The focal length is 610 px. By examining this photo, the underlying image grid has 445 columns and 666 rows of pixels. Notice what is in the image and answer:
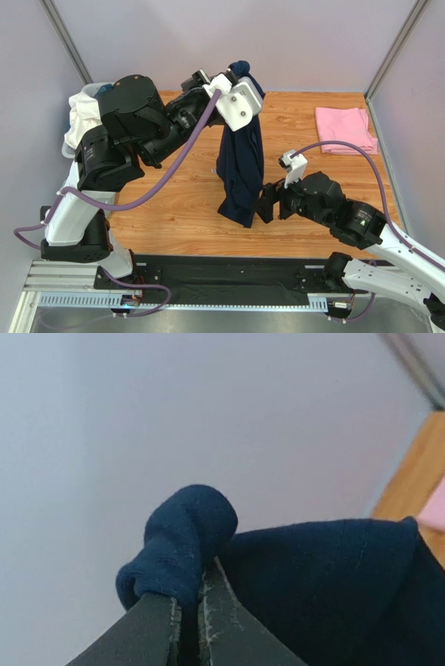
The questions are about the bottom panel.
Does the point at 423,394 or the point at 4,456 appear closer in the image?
the point at 4,456

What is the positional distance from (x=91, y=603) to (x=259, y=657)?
0.695 meters

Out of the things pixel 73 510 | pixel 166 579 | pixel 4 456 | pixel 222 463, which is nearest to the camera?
pixel 166 579

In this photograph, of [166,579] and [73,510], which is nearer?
[166,579]

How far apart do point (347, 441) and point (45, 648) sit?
1.781 feet

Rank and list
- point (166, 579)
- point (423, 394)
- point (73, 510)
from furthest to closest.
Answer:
point (423, 394)
point (73, 510)
point (166, 579)

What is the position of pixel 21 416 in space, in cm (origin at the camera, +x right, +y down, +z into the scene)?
(-22.7, -9.4, 67.3)

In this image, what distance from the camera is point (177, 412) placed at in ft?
2.575

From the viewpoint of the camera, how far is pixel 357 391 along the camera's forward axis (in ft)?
3.150

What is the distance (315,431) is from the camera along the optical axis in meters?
0.921

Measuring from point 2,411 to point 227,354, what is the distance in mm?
311

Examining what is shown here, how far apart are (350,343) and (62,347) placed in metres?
0.461

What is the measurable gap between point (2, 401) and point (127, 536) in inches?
8.91

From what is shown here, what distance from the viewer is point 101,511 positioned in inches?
29.24

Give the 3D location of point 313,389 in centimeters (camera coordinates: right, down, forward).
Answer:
(13.4, -16.4, 90.9)

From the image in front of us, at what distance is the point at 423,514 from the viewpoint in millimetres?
914

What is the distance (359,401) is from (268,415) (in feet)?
0.595

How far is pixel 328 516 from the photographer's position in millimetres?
957

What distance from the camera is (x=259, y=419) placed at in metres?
0.859

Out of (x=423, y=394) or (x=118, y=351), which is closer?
(x=118, y=351)

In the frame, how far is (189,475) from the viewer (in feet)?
2.648

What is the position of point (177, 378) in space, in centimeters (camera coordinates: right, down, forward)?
(-5.9, -15.7, 77.9)

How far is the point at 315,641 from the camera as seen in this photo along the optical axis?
16.4 centimetres
